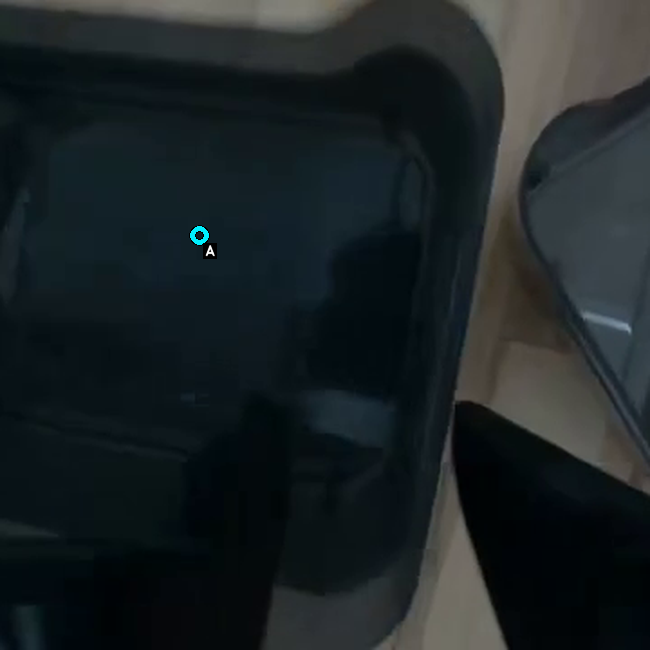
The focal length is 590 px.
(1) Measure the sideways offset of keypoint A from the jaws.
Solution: Compared with the fingertips, keypoint A sits off to the side by 0.060 meters left.
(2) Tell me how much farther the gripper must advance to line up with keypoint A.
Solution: Ignoring sideways offset, keypoint A is ahead of the fingertips along the tool axis by 0.123 meters.
